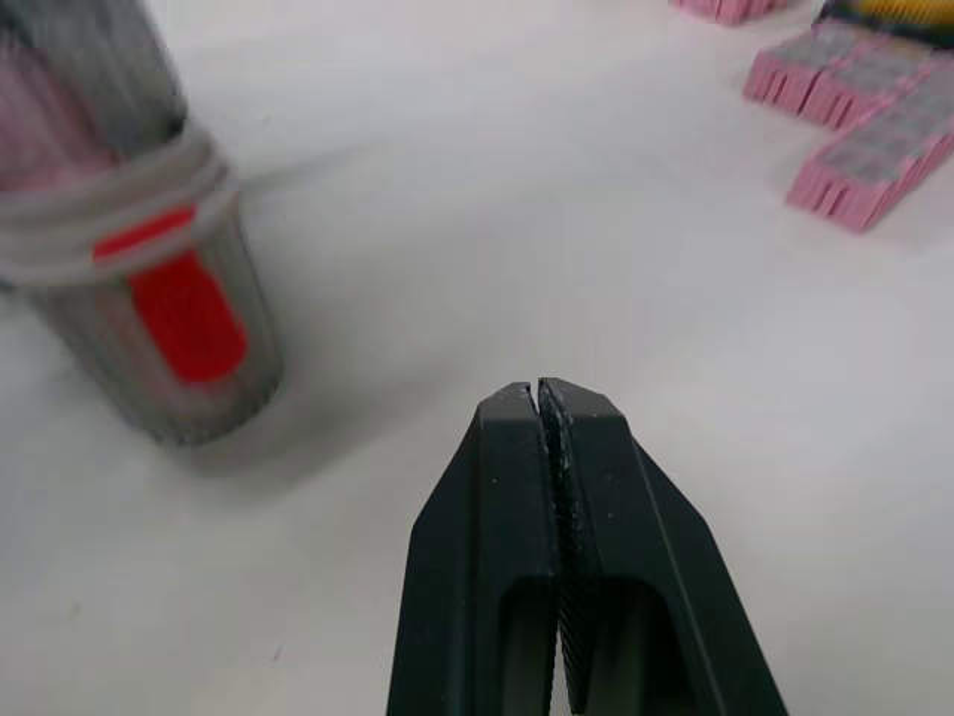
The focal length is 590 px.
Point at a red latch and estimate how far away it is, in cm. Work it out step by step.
Pixel: (187, 313)
Opposite edges: (154, 340), (226, 297)
Apparent span = sqrt((226 - 154)^2 + (340 - 297)^2) = 84 px
True span ≈ 1.7 cm
Distance from the camera = focal length * true span / apparent span = 590 * 1.7 / 84 = 11.9 cm
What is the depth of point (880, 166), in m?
0.234
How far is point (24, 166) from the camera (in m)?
0.097
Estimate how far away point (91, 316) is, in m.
0.116
